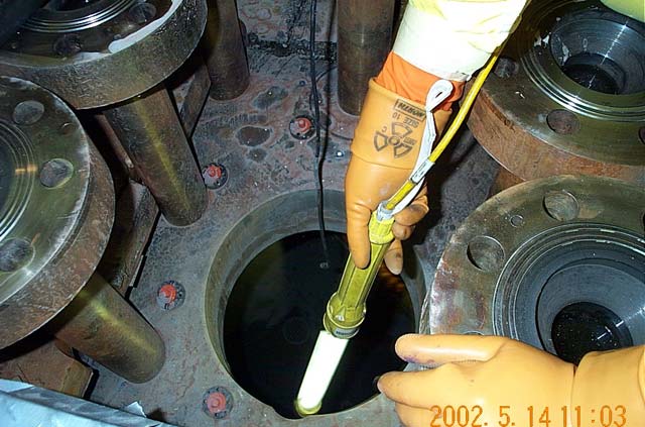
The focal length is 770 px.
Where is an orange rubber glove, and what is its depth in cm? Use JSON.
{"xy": [389, 154], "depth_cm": 95.9}
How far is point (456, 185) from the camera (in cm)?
134.7
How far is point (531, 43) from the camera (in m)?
1.11
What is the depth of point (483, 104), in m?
1.07
